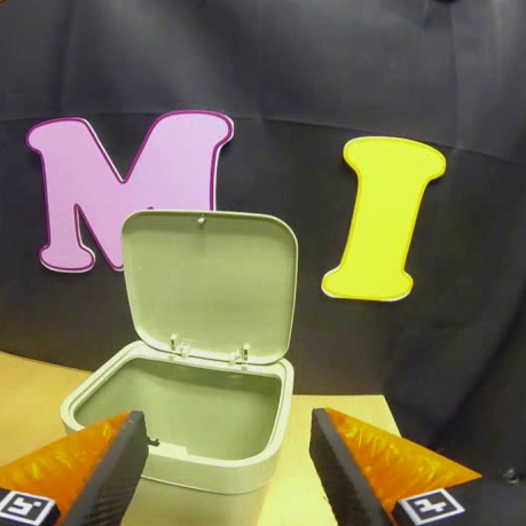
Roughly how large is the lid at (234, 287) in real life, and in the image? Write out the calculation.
Real span: about 18.6 cm
Edges: (126, 283), (295, 290)
Apparent span = sqrt((295 - 126)^2 + (290 - 283)^2) = 169 px
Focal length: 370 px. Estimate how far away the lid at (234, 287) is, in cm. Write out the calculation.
Depth = focal length * real span / apparent span = 370 * 18.6 / 169 = 40.7 cm
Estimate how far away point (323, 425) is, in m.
0.125
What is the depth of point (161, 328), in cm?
42.7
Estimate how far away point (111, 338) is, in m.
0.717
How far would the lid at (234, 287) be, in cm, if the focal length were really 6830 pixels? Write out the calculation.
Depth = focal length * real span / apparent span = 6830 * 18.6 / 169 = 751.7 cm
